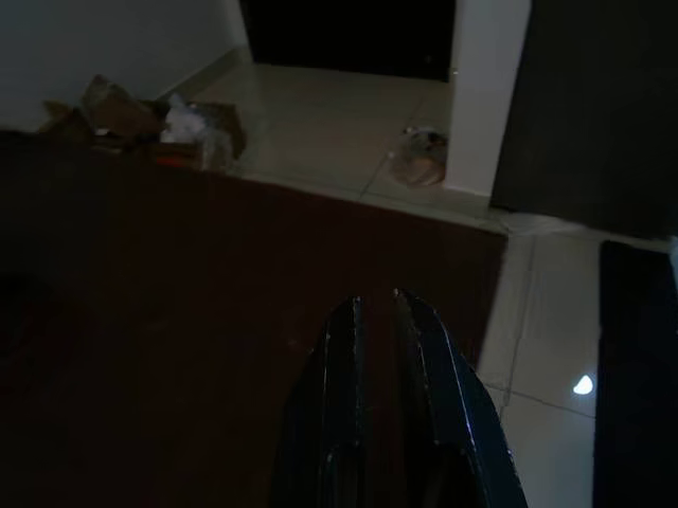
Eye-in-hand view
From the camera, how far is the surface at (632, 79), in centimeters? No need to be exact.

92 centimeters.

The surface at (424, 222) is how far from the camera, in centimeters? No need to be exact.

24 centimeters.

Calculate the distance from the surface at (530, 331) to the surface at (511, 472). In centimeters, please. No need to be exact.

101 centimeters.

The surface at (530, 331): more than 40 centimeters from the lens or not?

Yes.

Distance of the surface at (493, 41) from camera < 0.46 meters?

No.

